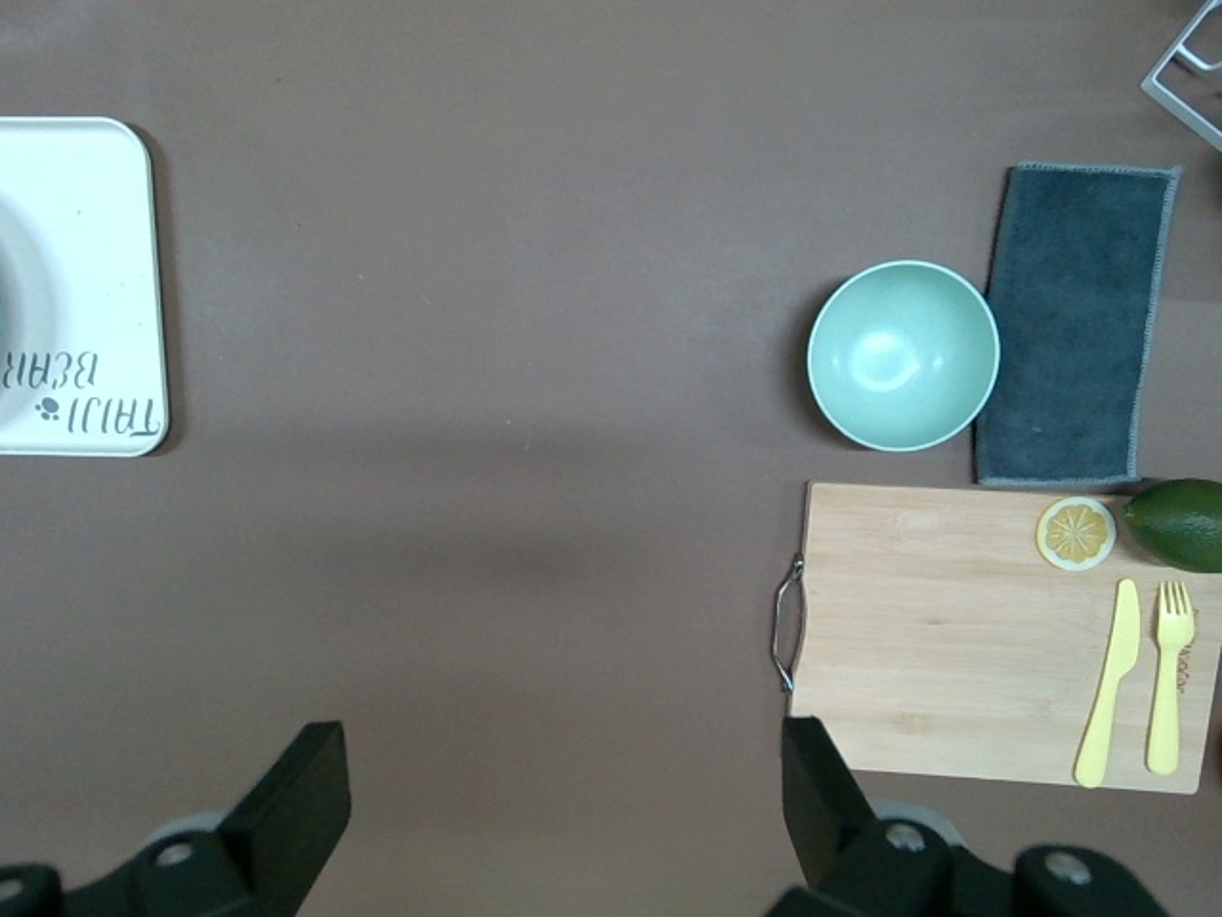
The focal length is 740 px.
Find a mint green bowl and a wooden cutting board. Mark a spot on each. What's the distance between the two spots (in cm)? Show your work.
Mint green bowl: at (905, 352), depth ≈ 55.7 cm
Wooden cutting board: at (951, 650), depth ≈ 58.4 cm
Gap in the image plane ≈ 23.8 cm
Depth gap = 58.4 - 55.7 = 2.7 cm
Straight-line distance = √(gap in the image plane² + depth gap²) = √(23.8² + 2.7²) = 24.0 cm
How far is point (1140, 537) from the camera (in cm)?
53.1
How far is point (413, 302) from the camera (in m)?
0.582
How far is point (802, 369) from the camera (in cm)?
57.4
